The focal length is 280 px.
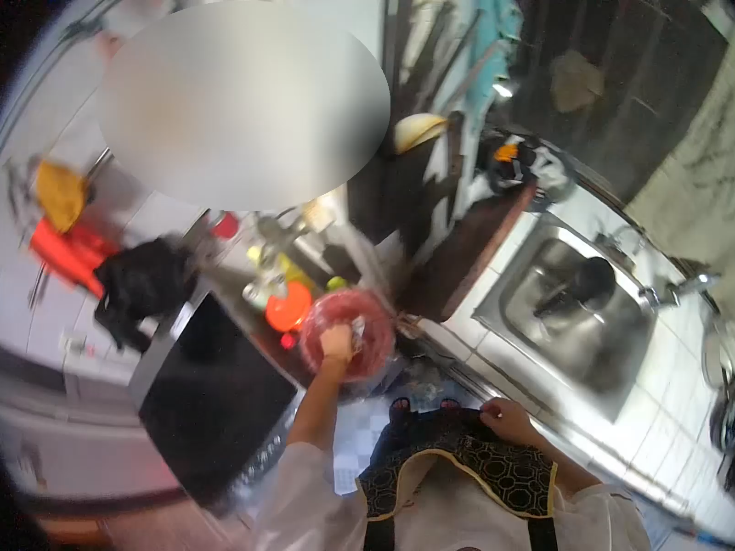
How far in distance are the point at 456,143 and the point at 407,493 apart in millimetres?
488

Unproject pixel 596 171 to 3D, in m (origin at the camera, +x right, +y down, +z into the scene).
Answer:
(0.719, -0.348, 0.639)

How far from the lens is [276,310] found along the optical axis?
0.739 m

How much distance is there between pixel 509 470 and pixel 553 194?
2.258 ft

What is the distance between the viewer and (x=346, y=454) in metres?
1.227

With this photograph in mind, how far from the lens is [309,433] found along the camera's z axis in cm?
39.5

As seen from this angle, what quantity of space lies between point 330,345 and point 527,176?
2.186 ft

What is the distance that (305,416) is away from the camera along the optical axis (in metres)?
0.421

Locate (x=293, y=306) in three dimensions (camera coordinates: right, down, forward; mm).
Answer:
(-198, 81, 734)

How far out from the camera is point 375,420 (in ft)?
4.161

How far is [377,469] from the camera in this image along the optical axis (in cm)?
32.2

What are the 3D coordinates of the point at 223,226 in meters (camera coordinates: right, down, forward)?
(-0.471, -0.160, 0.827)

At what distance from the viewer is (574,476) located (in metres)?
0.269

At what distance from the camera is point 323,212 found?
1.054 ft

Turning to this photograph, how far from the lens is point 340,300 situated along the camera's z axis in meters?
0.703
